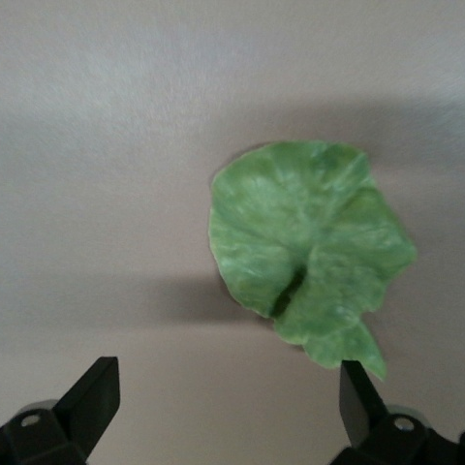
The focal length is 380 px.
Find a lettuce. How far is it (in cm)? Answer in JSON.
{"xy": [304, 247], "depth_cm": 20.1}
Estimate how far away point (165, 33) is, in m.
0.178
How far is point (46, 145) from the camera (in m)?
0.196
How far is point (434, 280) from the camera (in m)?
0.214
